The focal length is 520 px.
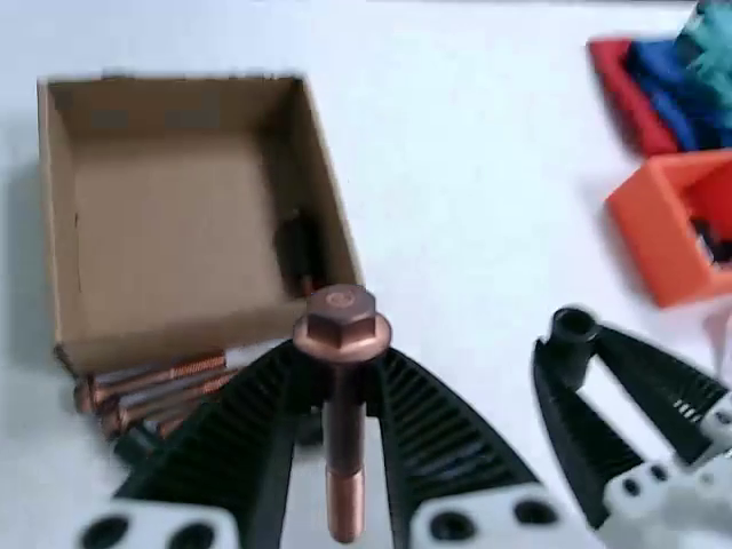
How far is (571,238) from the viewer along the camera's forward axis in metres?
0.403

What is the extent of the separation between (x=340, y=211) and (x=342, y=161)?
0.096 m

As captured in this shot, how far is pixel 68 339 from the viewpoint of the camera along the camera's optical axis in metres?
0.246

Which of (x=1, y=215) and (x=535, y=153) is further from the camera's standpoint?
(x=535, y=153)

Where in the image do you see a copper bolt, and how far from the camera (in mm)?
(340, 343), 115 mm

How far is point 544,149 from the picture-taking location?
43.6 cm

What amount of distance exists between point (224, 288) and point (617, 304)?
0.924 feet

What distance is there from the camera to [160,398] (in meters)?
0.271

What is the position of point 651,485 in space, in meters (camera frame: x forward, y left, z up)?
(0.165, -0.091, -0.067)

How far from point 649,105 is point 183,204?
401 mm

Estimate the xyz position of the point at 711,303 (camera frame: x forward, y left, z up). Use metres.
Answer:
(0.408, -0.272, -0.023)

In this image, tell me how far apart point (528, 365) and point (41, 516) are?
287mm

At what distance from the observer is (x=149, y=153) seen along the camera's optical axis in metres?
0.346

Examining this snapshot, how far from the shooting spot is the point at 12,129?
33.0cm

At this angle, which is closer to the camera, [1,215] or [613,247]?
[1,215]

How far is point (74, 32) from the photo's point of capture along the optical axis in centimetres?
37.1

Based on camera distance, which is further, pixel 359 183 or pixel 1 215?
pixel 359 183

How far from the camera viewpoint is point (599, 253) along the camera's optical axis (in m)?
0.403
